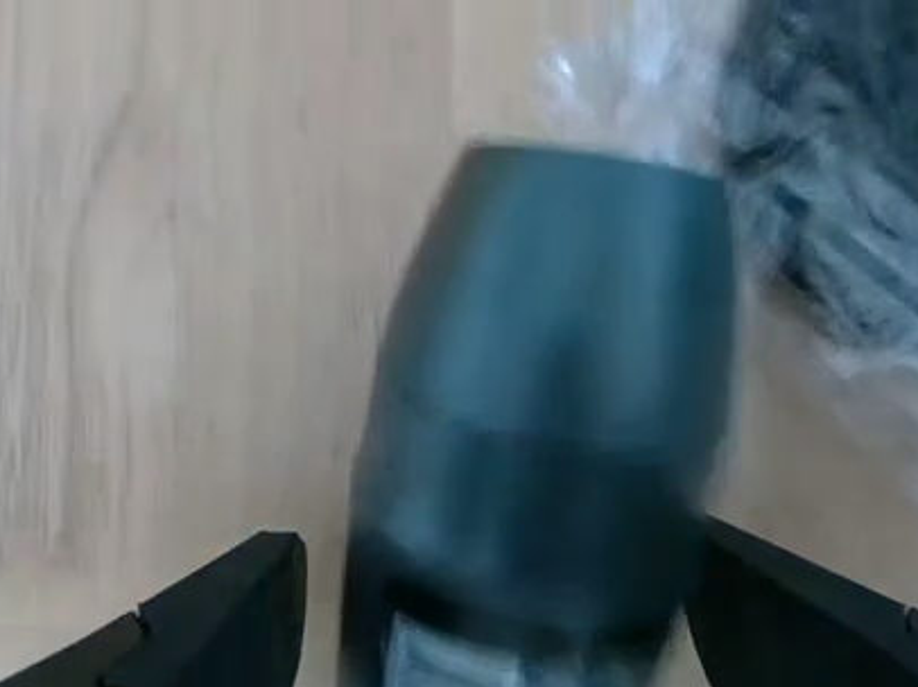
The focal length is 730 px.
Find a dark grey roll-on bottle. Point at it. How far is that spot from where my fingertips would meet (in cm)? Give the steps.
Where the fingertips would meet: at (489, 542), depth ≈ 11.0 cm
Dark grey roll-on bottle: at (548, 419), depth ≈ 7.7 cm
Forward = object depth - fingertip depth = 7.7 - 11.0 = -3.3 cm
Right of the fingertips ≈ 0.3 cm
Down from the fingertips ≈ -1.9 cm
Straight-line distance = √(forward² + right² + down²) = √((-3.3)² + 0.3² + (-1.9)²) = 3.8 cm
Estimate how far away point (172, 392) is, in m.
0.120
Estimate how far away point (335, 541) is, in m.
0.117
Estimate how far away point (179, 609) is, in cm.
7.5
